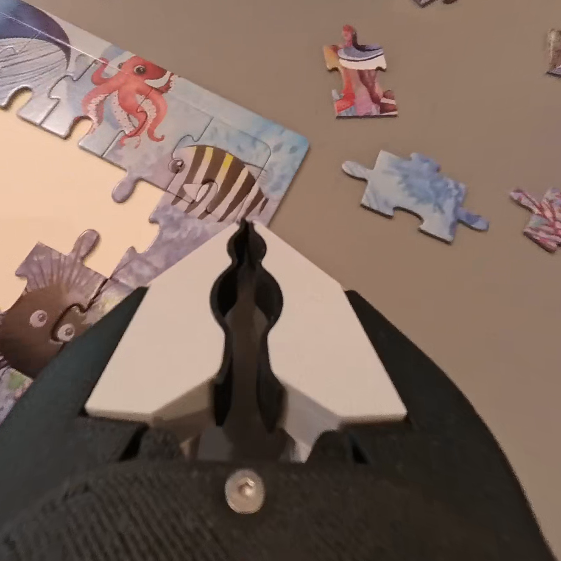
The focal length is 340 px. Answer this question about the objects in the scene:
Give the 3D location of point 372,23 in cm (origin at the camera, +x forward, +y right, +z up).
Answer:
(19.4, 5.2, 15.2)

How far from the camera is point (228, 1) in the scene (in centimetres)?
18.1

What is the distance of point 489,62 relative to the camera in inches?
8.01

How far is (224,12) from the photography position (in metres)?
0.179

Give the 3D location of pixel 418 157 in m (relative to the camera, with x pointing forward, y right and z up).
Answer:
(0.179, 0.069, 0.065)

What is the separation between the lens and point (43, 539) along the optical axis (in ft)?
0.148

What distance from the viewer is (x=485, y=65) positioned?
20.2 centimetres

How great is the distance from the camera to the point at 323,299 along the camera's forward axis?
9.3 centimetres

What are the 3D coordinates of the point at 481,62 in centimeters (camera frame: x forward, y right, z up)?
(20.2, 11.4, 12.9)

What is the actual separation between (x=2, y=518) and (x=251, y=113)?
172 mm

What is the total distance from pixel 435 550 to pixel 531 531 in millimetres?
17

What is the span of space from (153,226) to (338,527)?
132mm

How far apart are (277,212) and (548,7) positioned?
22.9 cm

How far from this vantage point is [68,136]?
148mm

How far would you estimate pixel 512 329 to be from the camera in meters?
0.169

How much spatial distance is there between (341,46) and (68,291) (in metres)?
0.191

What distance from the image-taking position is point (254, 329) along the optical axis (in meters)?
0.147
